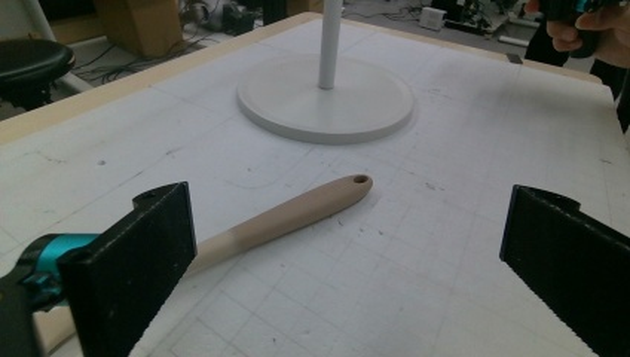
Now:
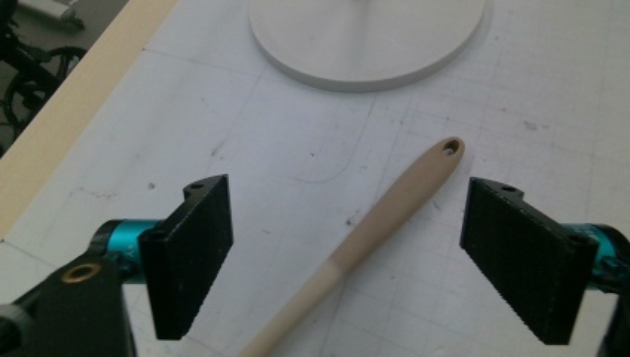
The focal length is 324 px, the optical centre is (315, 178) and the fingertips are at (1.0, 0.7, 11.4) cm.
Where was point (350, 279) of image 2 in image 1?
[243, 258]
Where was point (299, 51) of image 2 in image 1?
[267, 106]
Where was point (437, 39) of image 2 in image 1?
[371, 120]
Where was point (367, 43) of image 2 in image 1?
[319, 112]
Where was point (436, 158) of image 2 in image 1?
[345, 182]
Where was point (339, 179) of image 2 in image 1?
[264, 188]
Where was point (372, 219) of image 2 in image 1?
[278, 210]
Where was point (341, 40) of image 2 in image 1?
[300, 107]
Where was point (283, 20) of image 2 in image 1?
[262, 88]
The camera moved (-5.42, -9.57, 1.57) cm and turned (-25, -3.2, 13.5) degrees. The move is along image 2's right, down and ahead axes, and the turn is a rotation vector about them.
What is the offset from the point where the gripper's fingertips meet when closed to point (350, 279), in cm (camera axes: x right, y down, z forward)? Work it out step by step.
Same point in image 1: (243, 258)
Lens distortion: small
With the camera's turn undone = (243, 258) rotated by (25, 3.2, -13.5) degrees = (267, 128)
Shift in y = 128 - 279 = -151 px
Pixels from centre = 128 - 178 = -50 px
Depth = (focal length * move down - pixels from centre * move ahead) / shift = (324 * (-9.57) - (-50) * 1.57) / (-151) = (-3100.68 - (-78.5)) / (-151) = -3022.18 / (-151) = 20.0 cm
Right of the camera = (x - centre x) * depth / focal length = (350 - 315) * 20.0 / 324 = 2.2 cm
Down from the camera = (y - centre y) * depth / focal length = (279 - 178) * 20.0 / 324 = 6.2 cm
From the fingertips = (right, down, depth) - fingertips = (2.2, 6.2, 20.0) - (1.0, 0.7, 11.4) = (1.2, 5.5, 8.6) cm
Between the fingers? no
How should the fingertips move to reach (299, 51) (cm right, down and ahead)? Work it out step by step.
Same point in image 1: (267, 106)
Lens distortion: small
With the camera's turn undone = (267, 106) rotated by (25, 3.2, -13.5) degrees = (239, -52)
Shift in y = -52 - 51 = -103 px
Pixels from centre = -52 - 178 = -230 px
Depth = (focal length * move down - pixels from centre * move ahead) / shift = (324 * (-9.57) - (-230) * 1.57) / (-103) = (-3100.68 - (-361.1)) / (-103) = -2739.58 / (-103) = 26.6 cm
Right of the camera = (x - centre x) * depth / focal length = (299 - 315) * 26.6 / 324 = -1.3 cm
Down from the camera = (y - centre y) * depth / focal length = (51 - 178) * 26.6 / 324 = -10.4 cm
From the fingertips = (right, down, depth) - fingertips = (-1.3, -10.4, 26.6) - (1.0, 0.7, 11.4) = (-2.3, -11.1, 15.2) cm
Between the fingers? no
